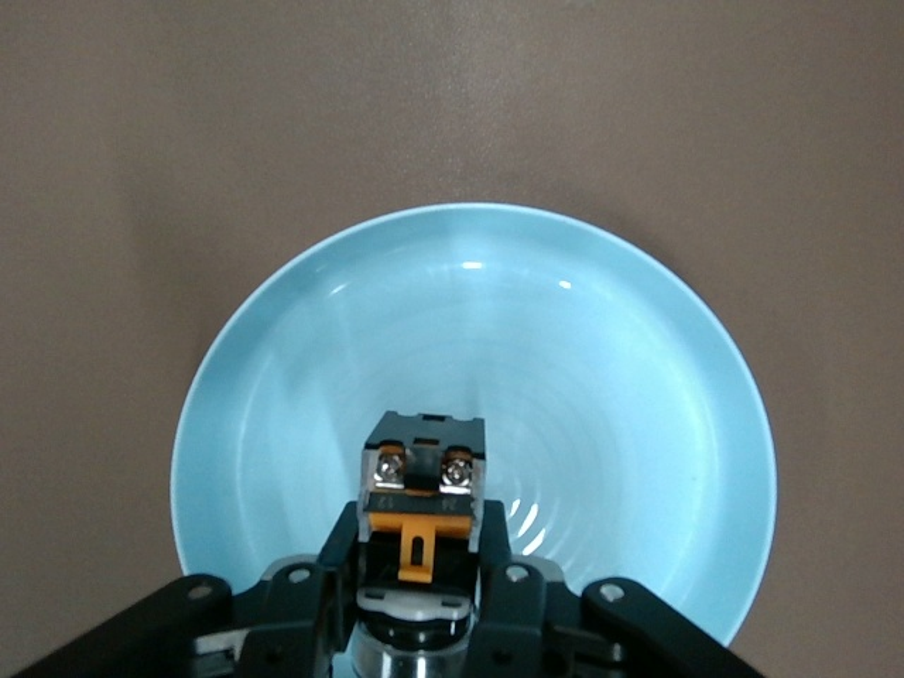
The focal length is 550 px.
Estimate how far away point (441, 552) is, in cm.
12.8
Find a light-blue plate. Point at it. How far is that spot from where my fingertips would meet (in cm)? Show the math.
Where the fingertips would meet: at (422, 552), depth ~ 16.4 cm
Light-blue plate: at (513, 317), depth ~ 17.6 cm
Forward = object depth - fingertip depth = 17.6 - 16.4 = 1.2 cm
Right of the fingertips ~ 2.9 cm
Down from the fingertips ~ -7.1 cm
Total distance = sqrt(forward**2 + right**2 + down**2) = sqrt(1.2**2 + 2.9**2 + (-7.1)**2) = 7.8 cm
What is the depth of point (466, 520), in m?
0.127
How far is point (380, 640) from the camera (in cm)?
12.5
